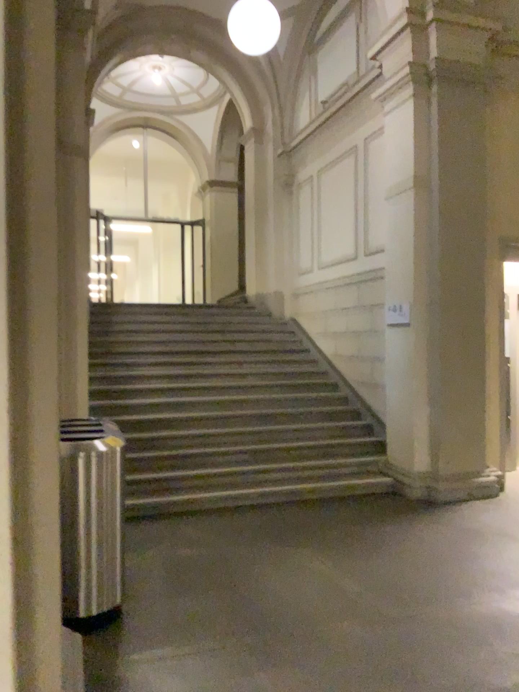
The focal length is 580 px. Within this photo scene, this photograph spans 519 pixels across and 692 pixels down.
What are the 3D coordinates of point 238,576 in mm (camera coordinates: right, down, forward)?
(-150, 1535, 3842)

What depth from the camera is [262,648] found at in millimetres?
2920

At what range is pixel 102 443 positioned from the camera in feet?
10.6

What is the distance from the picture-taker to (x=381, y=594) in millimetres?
3535

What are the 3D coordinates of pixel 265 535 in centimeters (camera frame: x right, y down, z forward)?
(3, 153, 465)

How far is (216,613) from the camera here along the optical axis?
3311 millimetres

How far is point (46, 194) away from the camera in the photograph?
2.08 m

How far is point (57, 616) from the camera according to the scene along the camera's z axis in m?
2.12

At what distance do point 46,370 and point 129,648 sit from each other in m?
1.69

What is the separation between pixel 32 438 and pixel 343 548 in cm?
291

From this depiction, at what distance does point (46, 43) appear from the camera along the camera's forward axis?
6.81 ft

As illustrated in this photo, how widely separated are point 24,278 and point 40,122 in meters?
0.57

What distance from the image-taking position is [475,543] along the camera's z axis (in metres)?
4.43

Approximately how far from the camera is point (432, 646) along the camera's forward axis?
9.69 ft

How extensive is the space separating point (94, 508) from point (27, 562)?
1.02m

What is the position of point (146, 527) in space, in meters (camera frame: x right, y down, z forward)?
(-0.97, 1.55, 4.90)
